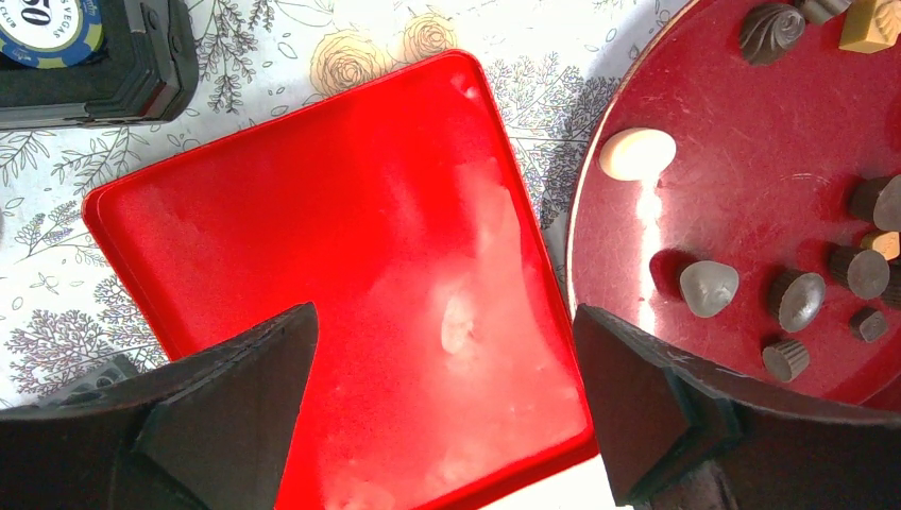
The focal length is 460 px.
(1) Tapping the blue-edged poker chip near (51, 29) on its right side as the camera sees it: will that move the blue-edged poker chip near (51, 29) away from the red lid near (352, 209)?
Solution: yes
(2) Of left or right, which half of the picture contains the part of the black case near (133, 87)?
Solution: left
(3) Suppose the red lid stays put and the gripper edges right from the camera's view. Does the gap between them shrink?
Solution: no
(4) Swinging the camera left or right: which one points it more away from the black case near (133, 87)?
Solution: right
